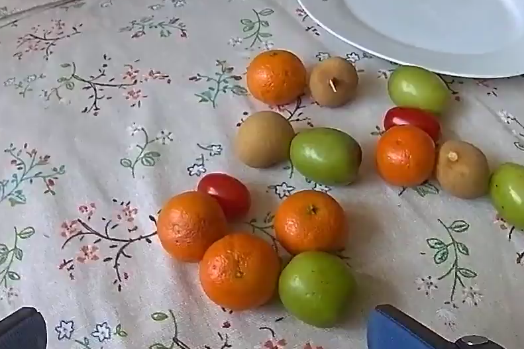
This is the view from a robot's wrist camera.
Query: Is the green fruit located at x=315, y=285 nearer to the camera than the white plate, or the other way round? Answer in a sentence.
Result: That would be the green fruit.
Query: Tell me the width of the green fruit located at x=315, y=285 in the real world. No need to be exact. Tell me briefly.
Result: The green fruit located at x=315, y=285: about 29 millimeters.
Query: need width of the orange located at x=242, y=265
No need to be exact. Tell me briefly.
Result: 32 millimeters, roughly.
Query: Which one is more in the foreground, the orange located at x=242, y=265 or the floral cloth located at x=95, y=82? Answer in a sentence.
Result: Pretty sure it's the orange.
